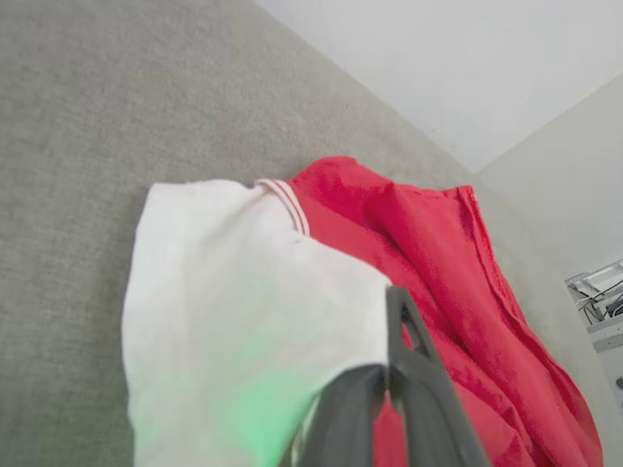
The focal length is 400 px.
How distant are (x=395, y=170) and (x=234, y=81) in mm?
137

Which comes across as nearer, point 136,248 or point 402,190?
point 136,248

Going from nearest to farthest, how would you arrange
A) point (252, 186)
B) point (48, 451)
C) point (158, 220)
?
point (48, 451) → point (158, 220) → point (252, 186)

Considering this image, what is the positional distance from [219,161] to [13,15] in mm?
99

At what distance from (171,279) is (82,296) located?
0.097ft

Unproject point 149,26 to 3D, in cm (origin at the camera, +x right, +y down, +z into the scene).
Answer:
(-8.6, -11.1, 23.0)

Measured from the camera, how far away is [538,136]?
0.74 meters

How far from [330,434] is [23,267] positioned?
12.5cm

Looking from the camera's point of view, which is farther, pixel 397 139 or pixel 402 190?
pixel 397 139

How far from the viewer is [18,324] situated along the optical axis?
13.6 centimetres

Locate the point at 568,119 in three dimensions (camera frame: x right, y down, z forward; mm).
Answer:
(501, -228, 710)

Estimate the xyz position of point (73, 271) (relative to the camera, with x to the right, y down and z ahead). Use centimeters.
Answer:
(-8.0, 1.3, 15.1)

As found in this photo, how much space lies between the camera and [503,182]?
0.85 metres

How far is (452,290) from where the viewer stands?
0.25 m

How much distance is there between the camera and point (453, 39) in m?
0.55

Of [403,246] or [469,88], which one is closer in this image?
[403,246]

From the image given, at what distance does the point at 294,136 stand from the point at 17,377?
0.18 metres

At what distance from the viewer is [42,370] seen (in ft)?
0.44

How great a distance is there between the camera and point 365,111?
344 millimetres

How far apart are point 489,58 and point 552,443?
543 mm

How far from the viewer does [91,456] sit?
5.21 inches

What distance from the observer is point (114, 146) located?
181 millimetres

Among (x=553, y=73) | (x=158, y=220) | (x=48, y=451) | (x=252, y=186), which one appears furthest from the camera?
(x=553, y=73)
